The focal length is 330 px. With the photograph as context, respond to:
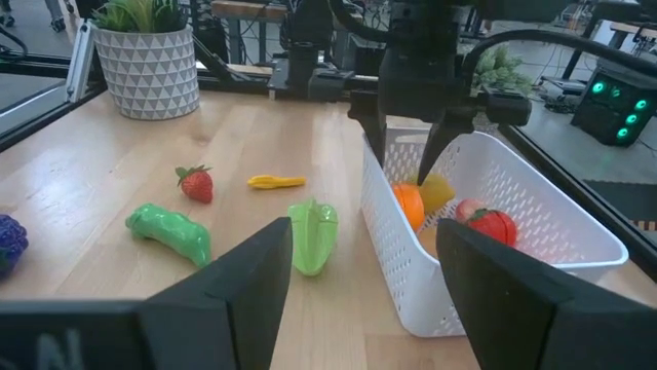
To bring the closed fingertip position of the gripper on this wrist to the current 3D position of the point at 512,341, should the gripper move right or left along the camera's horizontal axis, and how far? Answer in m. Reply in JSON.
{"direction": "right", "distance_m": 0.028}

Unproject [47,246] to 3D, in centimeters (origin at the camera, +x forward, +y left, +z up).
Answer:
(28.7, 24.4, -5.5)

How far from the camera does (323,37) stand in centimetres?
57.6

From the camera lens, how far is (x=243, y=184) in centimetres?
39.2

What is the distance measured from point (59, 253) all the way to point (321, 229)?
226 millimetres

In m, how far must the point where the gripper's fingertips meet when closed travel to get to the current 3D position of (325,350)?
0.162

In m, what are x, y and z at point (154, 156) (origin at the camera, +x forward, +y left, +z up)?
(0.424, 0.222, 0.033)

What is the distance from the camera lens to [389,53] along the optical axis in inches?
10.07

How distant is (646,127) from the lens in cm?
288.1

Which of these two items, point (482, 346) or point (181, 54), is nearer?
point (482, 346)

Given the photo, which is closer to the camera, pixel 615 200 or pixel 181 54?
pixel 181 54

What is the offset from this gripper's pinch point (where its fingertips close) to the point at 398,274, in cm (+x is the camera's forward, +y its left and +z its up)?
(14.5, -4.4, -5.2)

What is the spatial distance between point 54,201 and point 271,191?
21.9 centimetres

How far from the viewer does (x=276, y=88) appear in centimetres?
61.6

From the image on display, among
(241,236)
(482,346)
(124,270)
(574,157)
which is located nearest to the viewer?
(482,346)

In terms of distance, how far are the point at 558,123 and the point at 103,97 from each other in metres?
3.656

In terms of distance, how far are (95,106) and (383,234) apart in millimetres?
512

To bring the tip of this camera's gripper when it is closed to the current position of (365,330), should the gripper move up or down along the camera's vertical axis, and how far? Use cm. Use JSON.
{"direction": "down", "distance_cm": 9.3}

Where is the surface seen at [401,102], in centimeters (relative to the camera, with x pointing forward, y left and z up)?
(25.7, -5.8, 6.2)

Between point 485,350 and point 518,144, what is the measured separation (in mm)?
559

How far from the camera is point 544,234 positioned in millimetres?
300

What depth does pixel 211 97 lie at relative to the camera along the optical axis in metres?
0.610

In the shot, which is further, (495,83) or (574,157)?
(574,157)

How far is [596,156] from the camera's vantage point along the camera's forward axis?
8.475 ft

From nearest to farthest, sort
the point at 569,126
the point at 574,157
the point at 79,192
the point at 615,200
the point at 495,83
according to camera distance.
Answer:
the point at 79,192 → the point at 495,83 → the point at 615,200 → the point at 574,157 → the point at 569,126

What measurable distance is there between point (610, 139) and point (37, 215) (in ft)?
12.035

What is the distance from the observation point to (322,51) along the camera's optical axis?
62.4cm
